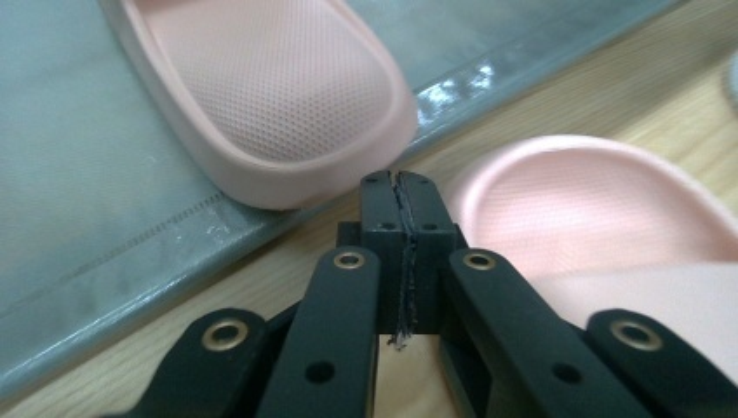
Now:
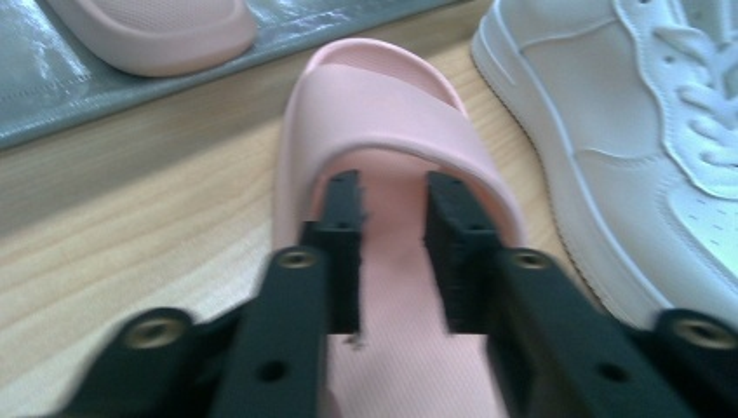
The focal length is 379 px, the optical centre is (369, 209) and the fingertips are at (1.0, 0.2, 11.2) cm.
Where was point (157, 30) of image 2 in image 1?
[293, 159]
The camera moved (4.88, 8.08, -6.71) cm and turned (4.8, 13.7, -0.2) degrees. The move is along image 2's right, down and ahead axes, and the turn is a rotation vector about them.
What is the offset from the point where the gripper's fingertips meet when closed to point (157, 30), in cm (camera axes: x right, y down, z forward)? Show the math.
Same point in image 1: (293, 159)
Lens distortion: small
Without the rotation = (293, 159) rotated by (-4.8, -13.7, 0.2) degrees = (193, 188)
Shift in y = 188 - 30 = 158 px
Pixels from centre = 188 - 209 = -21 px
Depth = (focal length * move down - pixels from centre * move ahead) / shift = (379 * 8.08 - (-21) * (-6.71)) / 158 = (3062.32 - 140.91) / 158 = 2921.41 / 158 = 18.5 cm
Right of the camera = (x - centre x) * depth / focal length = (157 - 369) * 18.5 / 379 = -10.3 cm
Down from the camera = (y - centre y) * depth / focal length = (30 - 209) * 18.5 / 379 = -8.7 cm
From the fingertips = (right, down, depth) - fingertips = (-10.3, -8.7, 18.5) - (1.0, 0.2, 11.2) = (-11.3, -8.9, 7.3) cm
Is that point where the fingertips would close? no
